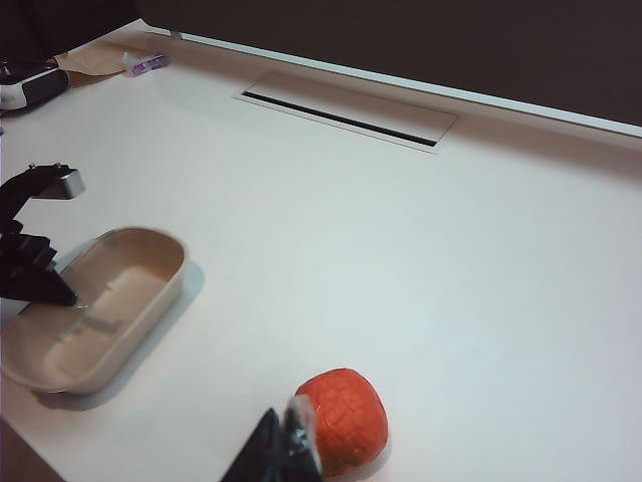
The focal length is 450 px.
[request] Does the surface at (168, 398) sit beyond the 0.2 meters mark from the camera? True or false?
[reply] true
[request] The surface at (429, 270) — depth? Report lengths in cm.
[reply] In camera coordinates, the surface at (429, 270) has a depth of 49.4 centimeters.
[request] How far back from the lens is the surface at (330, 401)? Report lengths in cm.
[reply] In camera coordinates, the surface at (330, 401) has a depth of 32.3 centimeters.
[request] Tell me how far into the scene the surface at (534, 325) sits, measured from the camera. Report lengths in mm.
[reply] The range from the camera to the surface at (534, 325) is 435 millimeters.
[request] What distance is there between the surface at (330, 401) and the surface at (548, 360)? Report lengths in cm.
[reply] The segment joining the surface at (330, 401) and the surface at (548, 360) has a length of 21.2 centimeters.
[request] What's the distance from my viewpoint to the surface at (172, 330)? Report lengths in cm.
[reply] The depth of the surface at (172, 330) is 46.5 centimeters.
